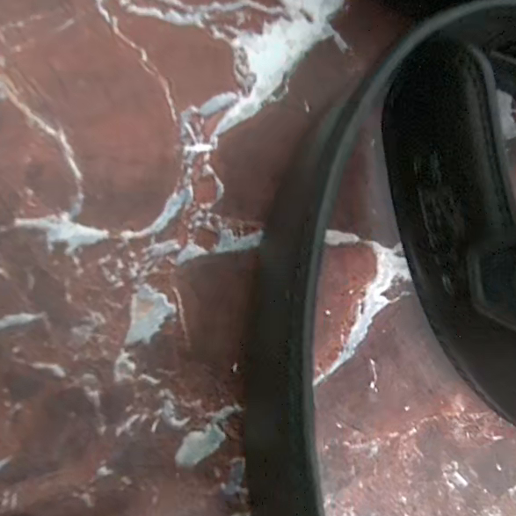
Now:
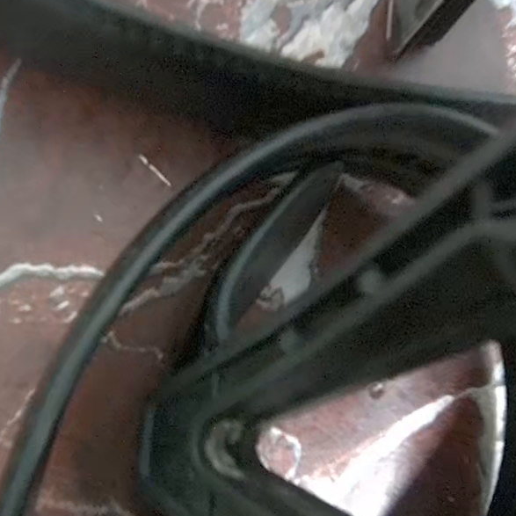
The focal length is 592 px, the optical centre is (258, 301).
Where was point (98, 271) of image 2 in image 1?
out of view
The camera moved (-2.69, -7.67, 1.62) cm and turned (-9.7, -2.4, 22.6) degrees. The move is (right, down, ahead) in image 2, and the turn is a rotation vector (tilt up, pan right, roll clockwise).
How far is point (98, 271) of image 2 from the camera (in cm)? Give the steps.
Match in image 1: out of view, so can't triangulate
Depth ≈ 12.0 cm
